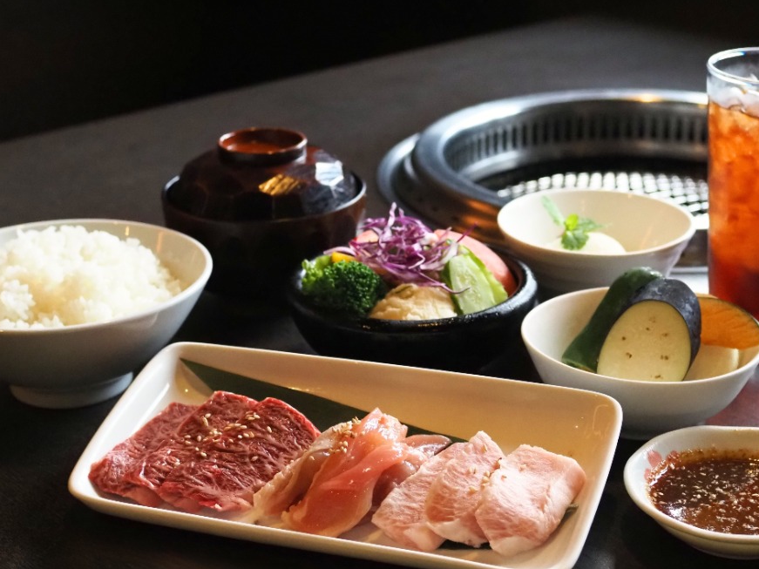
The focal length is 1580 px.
[INFO] depth at the white rectangular plate: 687 millimetres
[INFO] the black stone bowl near (417, 334) distance from viewpoint: 701 millimetres
[INFO] nearer of the spot at pixel (236, 267) and the spot at pixel (544, 409): the spot at pixel (544, 409)
[INFO] the green bamboo leaf garnish near (286, 395) z-depth: 699 millimetres
